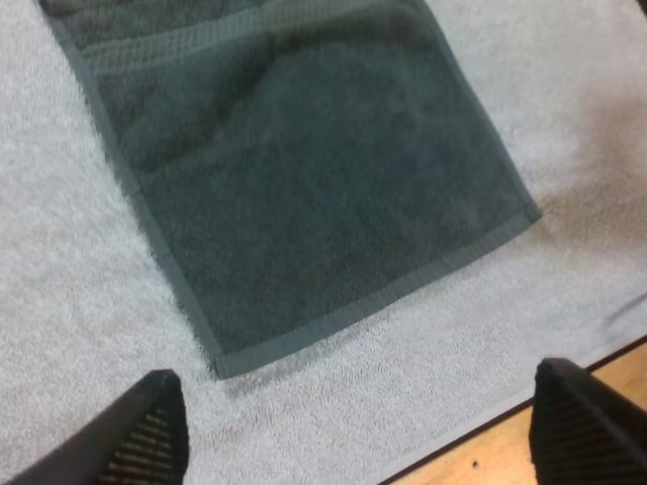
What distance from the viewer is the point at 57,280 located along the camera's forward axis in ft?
1.15

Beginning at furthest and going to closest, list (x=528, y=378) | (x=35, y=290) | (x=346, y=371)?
(x=528, y=378)
(x=346, y=371)
(x=35, y=290)

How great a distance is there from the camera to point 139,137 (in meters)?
0.39

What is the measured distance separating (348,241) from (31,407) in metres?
0.21

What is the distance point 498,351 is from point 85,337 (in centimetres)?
27.8

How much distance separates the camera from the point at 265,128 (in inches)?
16.86

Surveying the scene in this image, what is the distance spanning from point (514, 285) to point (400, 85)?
0.18 m

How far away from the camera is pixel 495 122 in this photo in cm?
51.3

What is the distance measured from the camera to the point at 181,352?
0.36m

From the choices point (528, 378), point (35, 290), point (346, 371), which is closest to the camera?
point (35, 290)

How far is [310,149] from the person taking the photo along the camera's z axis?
436 mm

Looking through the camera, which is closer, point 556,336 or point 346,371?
point 346,371

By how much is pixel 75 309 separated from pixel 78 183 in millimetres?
78

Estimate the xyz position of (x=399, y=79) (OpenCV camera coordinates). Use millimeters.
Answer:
(50, -137, 486)

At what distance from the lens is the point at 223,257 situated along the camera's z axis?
0.39m

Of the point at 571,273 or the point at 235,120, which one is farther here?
the point at 571,273

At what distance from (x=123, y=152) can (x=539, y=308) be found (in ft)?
1.05

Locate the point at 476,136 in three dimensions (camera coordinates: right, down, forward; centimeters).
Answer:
(11.3, -9.4, 49.7)

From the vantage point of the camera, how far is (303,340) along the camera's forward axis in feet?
1.28

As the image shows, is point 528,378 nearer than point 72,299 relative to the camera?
No

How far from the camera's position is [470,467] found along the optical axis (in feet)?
1.34

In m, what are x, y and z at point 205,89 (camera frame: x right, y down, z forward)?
(-0.089, -0.112, 0.421)

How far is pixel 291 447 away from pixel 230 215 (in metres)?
0.15
